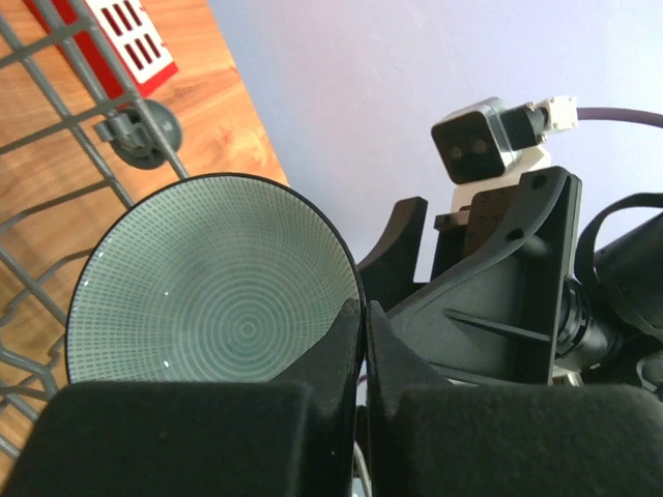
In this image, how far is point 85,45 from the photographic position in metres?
0.281

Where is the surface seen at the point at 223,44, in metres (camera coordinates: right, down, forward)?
(-0.118, -0.225, 0.501)

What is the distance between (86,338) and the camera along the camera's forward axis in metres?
0.156

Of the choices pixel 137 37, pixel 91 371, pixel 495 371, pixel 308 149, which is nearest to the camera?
pixel 91 371

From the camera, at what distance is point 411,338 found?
0.518 ft

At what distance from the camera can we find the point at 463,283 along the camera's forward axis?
0.565 ft

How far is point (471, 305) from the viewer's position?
0.567ft

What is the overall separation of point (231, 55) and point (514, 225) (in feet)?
1.577

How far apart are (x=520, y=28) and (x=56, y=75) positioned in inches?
18.43

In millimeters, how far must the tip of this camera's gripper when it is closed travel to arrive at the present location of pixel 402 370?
63

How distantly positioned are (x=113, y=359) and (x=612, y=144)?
617mm

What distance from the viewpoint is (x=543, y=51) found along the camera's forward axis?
509 mm

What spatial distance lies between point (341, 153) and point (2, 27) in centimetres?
44.8

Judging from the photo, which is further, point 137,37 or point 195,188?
point 137,37

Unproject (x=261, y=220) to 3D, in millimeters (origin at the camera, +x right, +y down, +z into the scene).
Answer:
(-25, -10, 167)

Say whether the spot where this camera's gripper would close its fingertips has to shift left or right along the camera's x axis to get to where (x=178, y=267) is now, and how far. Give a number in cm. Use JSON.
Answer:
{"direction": "left", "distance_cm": 6.6}

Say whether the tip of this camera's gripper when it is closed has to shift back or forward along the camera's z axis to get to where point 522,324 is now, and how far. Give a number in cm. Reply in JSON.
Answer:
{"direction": "forward", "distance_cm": 3.5}

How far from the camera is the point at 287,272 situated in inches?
6.64

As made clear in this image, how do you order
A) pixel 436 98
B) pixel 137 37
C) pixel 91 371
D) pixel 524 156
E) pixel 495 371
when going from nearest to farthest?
pixel 91 371
pixel 495 371
pixel 524 156
pixel 137 37
pixel 436 98

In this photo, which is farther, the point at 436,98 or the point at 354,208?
the point at 354,208

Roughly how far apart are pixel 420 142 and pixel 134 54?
37.7 centimetres

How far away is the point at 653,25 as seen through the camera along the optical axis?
47.9 centimetres

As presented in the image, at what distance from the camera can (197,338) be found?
0.172 m

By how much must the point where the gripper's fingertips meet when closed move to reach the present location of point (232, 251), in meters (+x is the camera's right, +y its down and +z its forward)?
(-0.047, -0.019, 0.021)

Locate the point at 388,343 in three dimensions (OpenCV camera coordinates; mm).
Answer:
(13, 22, 102)

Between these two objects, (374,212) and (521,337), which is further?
(374,212)

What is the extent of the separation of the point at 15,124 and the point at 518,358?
0.274 meters
